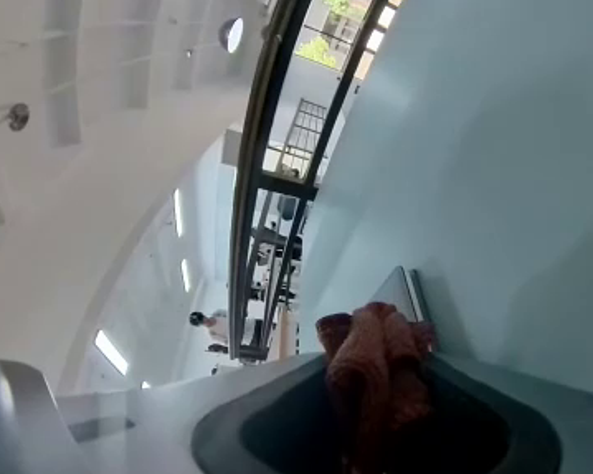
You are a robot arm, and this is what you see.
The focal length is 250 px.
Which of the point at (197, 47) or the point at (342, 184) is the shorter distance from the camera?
the point at (342, 184)
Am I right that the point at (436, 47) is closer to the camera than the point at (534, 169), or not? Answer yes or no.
no
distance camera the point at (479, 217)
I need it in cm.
11.7 centimetres
